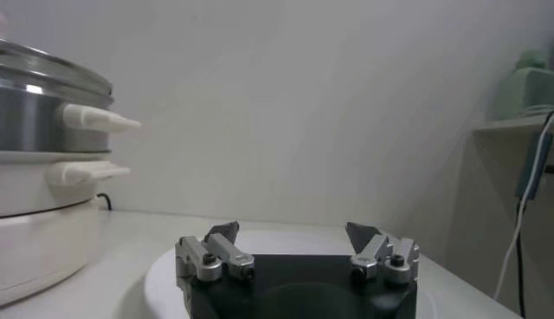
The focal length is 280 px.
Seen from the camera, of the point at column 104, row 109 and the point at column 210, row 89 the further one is the point at column 210, row 89.
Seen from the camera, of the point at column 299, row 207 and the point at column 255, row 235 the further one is the point at column 299, row 207.
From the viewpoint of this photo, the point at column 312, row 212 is 26.9 in away.
